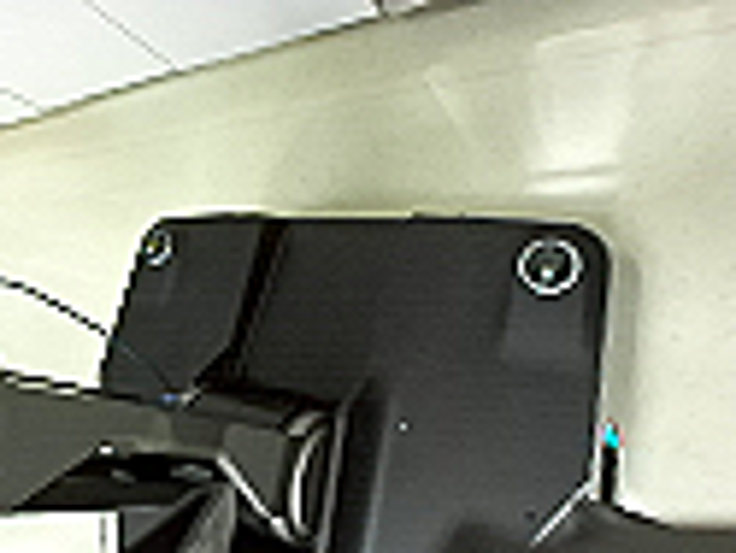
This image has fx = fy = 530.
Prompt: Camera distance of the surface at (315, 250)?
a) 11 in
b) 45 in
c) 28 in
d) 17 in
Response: c

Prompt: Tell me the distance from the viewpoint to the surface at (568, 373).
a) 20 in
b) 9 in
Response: a

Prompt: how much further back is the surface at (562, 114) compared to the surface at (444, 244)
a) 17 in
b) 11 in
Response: b

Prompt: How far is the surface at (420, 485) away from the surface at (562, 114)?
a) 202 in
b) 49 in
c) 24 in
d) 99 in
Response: c

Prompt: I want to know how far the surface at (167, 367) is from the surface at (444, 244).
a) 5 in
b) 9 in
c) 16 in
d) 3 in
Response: c

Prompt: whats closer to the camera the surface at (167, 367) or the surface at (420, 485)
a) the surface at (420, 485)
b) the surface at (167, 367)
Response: a

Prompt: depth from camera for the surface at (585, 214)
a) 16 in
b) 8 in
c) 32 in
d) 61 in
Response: c

